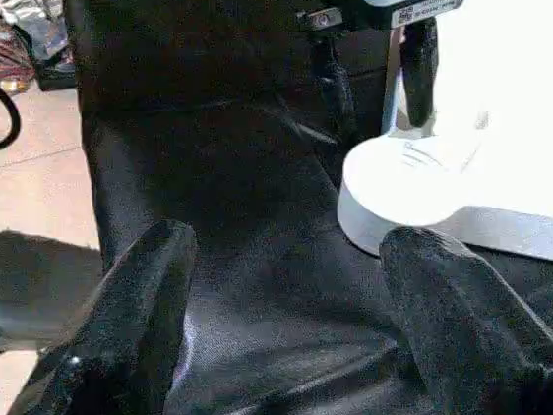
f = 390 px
Estimate depth: the point at [365, 226]. No need to be exact. Answer in a sentence. Answer: The distance between the lens and the point at [365, 226] is 20cm.
Estimate depth: the point at [368, 124]. No need to be exact. Answer in a sentence. Answer: The distance between the lens and the point at [368, 124] is 28cm.
Estimate depth: the point at [116, 214]. No need to be exact. Answer in a sentence. Answer: The distance between the lens and the point at [116, 214] is 22cm.
Estimate depth: the point at [89, 96]. No need to be exact. Answer in a sentence. Answer: The distance between the lens and the point at [89, 96] is 28cm.
Estimate depth: the point at [119, 232]. No need to be exact. Answer in a sentence. Answer: The distance between the lens and the point at [119, 232] is 21cm.
